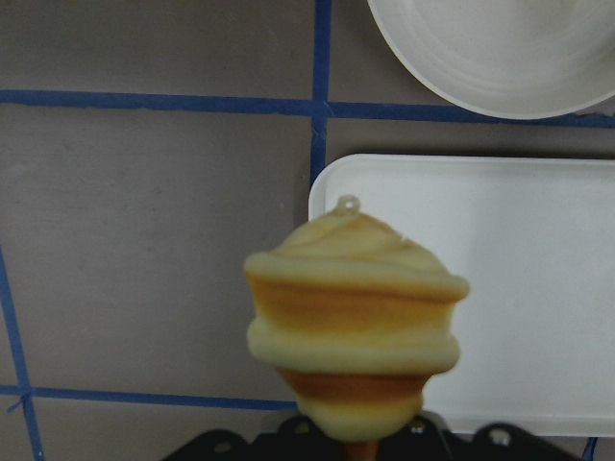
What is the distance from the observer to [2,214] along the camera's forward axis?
0.324 metres

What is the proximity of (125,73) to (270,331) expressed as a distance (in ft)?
0.815

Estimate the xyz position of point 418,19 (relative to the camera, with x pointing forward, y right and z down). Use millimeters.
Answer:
(266, 65, -126)

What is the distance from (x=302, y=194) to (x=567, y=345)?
0.765 feet

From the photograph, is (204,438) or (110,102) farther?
(110,102)

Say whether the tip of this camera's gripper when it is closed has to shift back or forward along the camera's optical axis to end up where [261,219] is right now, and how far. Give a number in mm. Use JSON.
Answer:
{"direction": "forward", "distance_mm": 158}

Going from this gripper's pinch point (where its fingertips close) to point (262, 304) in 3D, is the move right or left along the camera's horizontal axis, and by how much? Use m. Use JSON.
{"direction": "left", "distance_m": 0.023}

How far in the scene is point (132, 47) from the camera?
0.282 m

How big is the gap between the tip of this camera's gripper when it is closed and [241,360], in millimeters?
215

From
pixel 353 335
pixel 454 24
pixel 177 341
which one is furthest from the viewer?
pixel 177 341

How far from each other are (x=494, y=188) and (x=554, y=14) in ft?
0.359

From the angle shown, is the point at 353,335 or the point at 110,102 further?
the point at 110,102

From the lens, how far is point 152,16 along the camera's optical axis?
276mm

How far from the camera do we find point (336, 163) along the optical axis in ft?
0.961

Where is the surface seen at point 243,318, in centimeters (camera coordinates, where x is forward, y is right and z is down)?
(34.6, -5.1, 6.8)

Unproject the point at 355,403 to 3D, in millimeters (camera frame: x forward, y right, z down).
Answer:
(102, 10, 39)

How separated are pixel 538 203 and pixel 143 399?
344 millimetres

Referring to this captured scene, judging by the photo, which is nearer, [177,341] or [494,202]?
[494,202]

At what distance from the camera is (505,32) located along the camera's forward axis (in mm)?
269

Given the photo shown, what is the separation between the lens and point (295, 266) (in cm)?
10.0

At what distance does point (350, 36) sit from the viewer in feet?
0.904

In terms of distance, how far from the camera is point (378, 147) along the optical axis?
298mm

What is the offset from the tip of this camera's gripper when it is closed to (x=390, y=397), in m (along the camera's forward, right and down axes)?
(-0.058, 0.007, -0.020)

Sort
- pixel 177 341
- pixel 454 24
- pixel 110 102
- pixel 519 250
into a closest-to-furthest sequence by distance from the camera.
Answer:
1. pixel 454 24
2. pixel 110 102
3. pixel 519 250
4. pixel 177 341

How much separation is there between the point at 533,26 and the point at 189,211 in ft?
0.822

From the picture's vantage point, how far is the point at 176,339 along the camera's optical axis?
1.162 feet

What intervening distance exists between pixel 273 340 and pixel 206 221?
230 mm
